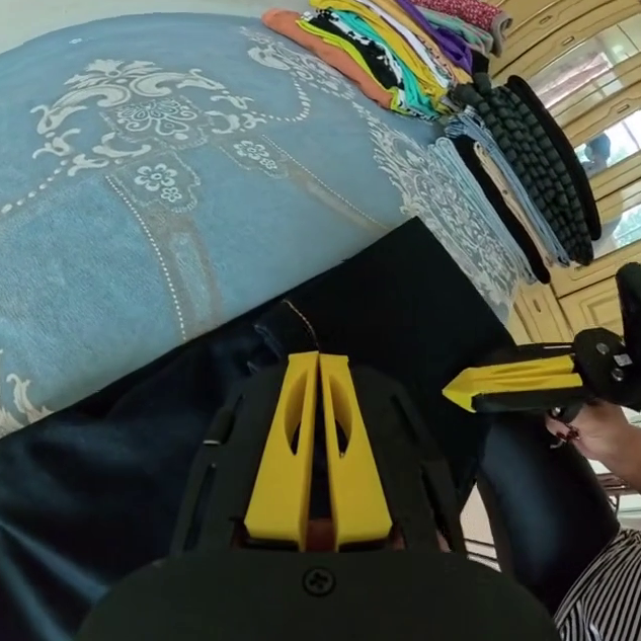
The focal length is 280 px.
is the black pants at (133, 480) further away than 20 centimetres from cam
(Y/N) Answer: N
What is the depth separation between the spot at (166, 521) and the spot at (506, 226), the farther of the two in centimetres? Answer: 39.0 centimetres.
depth from camera for the spot at (267, 561)
Measure in centimetres. Answer: 4.3 centimetres.
Could you check which is nearer to the camera, the spot at (390, 130) or the spot at (145, 544)? Answer: The spot at (145, 544) is in front.
Could you estimate how far the spot at (268, 270) is from the camera in centimetres? Answer: The spot at (268, 270) sits about 22.7 centimetres away.
Quick one: depth of the spot at (170, 181) in centimetres? Answer: Depth: 21.5 centimetres.
Give the 3D distance separating the black pants at (133, 480) and the spot at (390, 130). Measure in centimetres. Answer: 62.0 centimetres or so.
Estimate the distance that separates the spot at (267, 561) and the spot at (166, 521). Measure in centimetres. Answer: The distance is about 12.2 centimetres.
